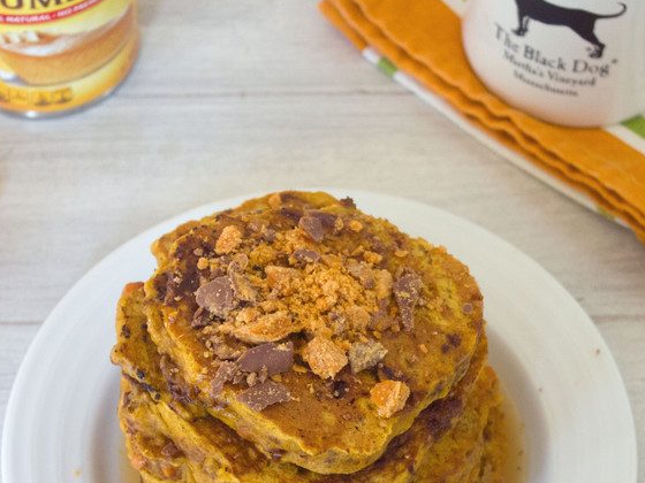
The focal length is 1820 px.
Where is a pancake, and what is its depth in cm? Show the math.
Location: (283, 480)
Edges: (124, 423), (468, 462)
Size in pixels = √((468 − 124)² + (462 − 423)²) = 346 px
Physical size ≈ 11.3 cm
Distance from the camera = focal length × physical size / size in pixels = 1820 × 11.3 / 346 = 59.4 cm
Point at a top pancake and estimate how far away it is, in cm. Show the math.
Location: (311, 326)
Edges: (146, 285), (469, 363)
Size in pixels = √((469 − 146)² + (363 − 285)²) = 332 px
Physical size ≈ 10.7 cm
Distance from the camera = focal length × physical size / size in pixels = 1820 × 10.7 / 332 = 58.7 cm
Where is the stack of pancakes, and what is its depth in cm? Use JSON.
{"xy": [311, 397], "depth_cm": 57.5}
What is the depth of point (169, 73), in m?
0.805
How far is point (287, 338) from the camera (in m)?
0.582
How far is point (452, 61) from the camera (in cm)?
78.1
